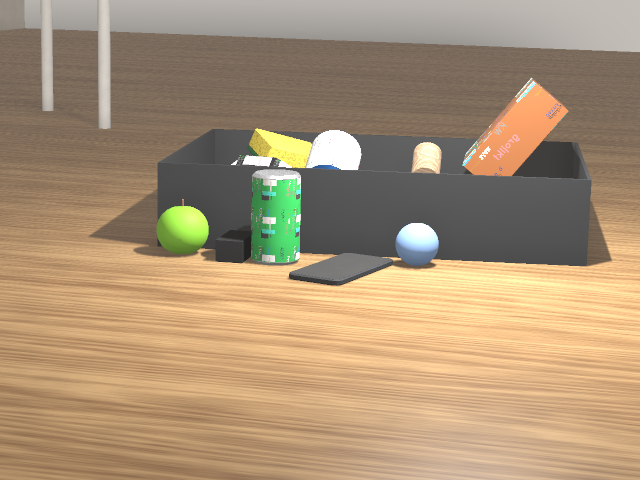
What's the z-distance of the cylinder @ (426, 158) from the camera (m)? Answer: Approximately 2.20 meters.
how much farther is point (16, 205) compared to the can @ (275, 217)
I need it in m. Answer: Close to 0.42 meters.
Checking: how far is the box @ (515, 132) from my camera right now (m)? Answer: About 2.14 meters.
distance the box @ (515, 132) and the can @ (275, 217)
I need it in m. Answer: Close to 0.40 meters.
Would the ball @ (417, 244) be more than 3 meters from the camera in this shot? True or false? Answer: False.
